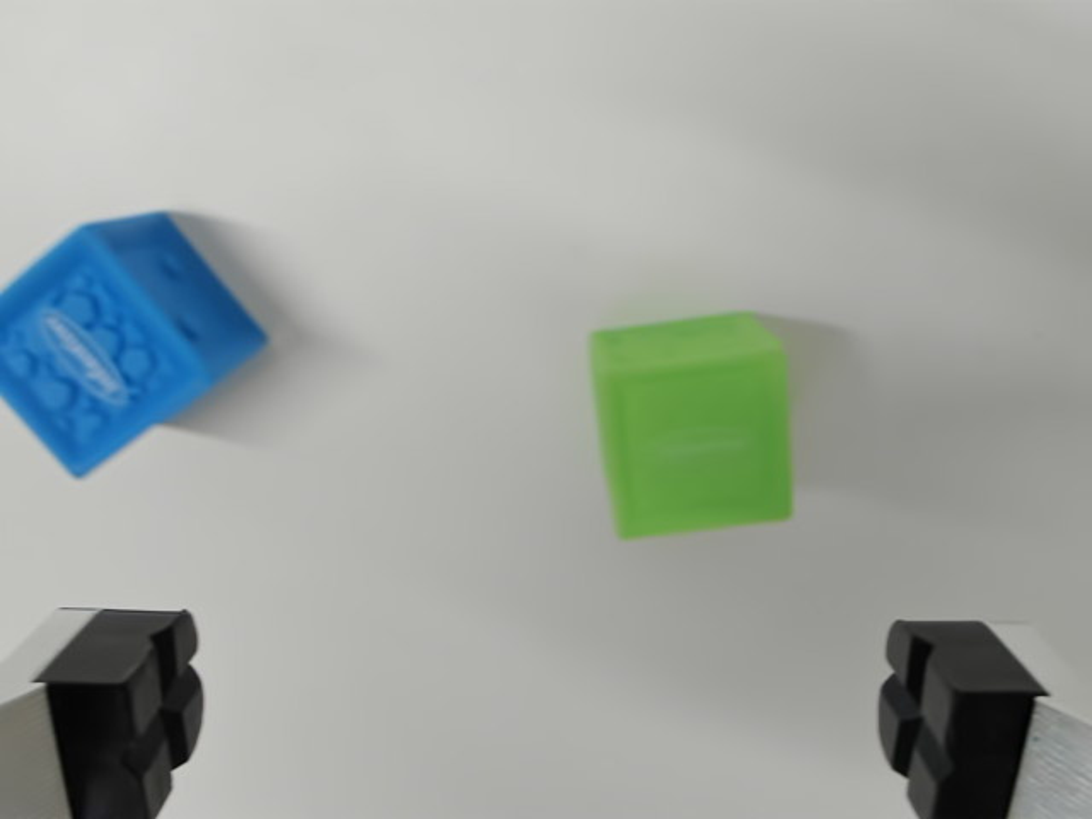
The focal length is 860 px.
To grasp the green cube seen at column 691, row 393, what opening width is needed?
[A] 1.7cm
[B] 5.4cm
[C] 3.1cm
B
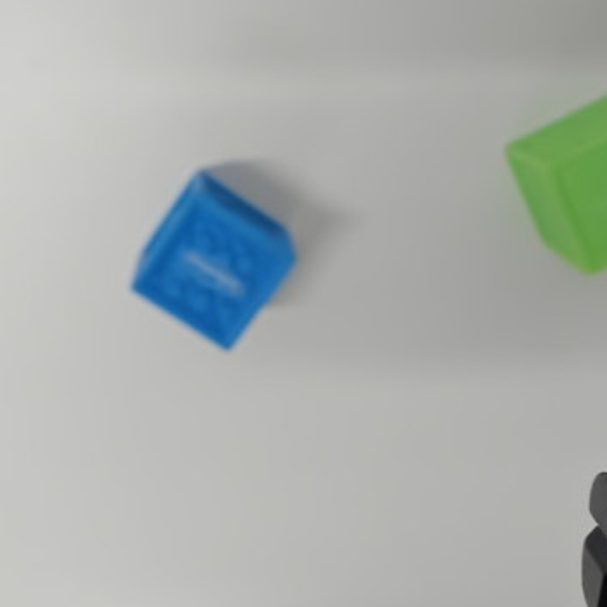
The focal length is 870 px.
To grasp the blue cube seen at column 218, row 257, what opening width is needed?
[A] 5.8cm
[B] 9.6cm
A
